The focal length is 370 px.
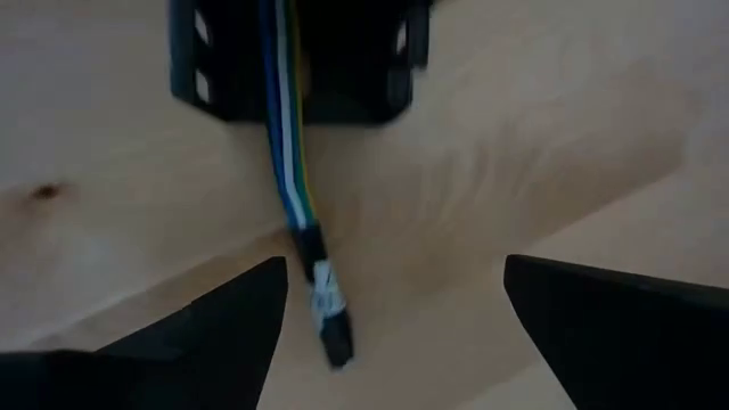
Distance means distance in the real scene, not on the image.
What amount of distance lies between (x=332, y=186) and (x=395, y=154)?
2.3 centimetres

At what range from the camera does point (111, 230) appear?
0.358 ft

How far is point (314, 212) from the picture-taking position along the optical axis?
0.394 ft

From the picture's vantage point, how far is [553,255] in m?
0.136

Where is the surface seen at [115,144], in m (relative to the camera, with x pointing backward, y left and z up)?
(-0.108, 0.074, 0.019)

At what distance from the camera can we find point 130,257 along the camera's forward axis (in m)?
0.111

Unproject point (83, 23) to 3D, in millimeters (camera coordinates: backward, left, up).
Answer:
(-103, 80, 53)

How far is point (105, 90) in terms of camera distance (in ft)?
0.348

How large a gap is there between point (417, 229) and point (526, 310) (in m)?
0.045

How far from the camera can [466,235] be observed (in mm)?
129

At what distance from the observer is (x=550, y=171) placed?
13.3cm

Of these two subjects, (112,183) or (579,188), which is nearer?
(112,183)

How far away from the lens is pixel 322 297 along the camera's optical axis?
0.119 metres

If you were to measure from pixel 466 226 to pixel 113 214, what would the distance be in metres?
0.112

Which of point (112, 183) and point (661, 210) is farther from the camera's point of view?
point (661, 210)

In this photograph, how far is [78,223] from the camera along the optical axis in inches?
4.24

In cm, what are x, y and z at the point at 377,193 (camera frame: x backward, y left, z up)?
(-12.2, -0.3, 0.5)

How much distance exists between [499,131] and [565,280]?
6.6 cm

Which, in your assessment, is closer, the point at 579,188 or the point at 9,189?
the point at 9,189

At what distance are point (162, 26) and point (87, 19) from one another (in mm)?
20
